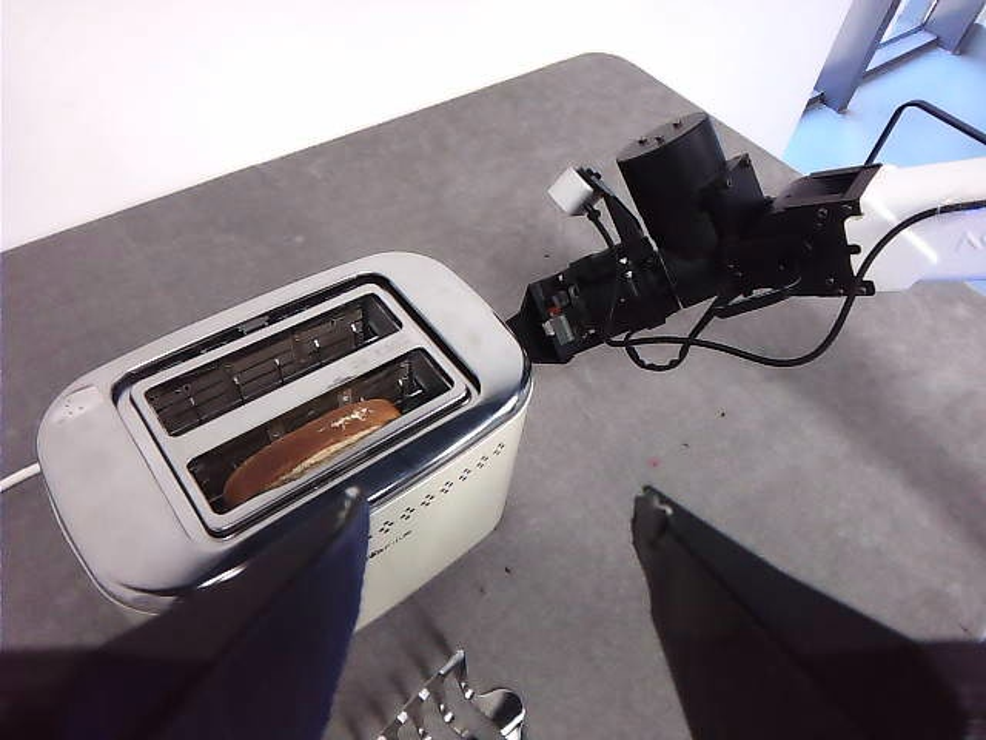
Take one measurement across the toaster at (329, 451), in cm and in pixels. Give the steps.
Actual span ≈ 24.5 cm
Edge pixels: (78, 558), (529, 366)
Span in pixels = √((529 − 78)² + (558 − 366)²) = 490 px
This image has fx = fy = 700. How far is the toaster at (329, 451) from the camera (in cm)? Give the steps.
Distance = focal length × actual span / span in pixels = 700 × 24.5 / 490 = 35.0 cm
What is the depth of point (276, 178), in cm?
77.5
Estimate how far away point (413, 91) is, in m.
0.87
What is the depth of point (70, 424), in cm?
35.4
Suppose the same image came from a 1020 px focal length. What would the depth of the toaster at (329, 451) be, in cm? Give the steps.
Distance = focal length × actual span / span in pixels = 1020 × 24.5 / 490 = 51.0 cm
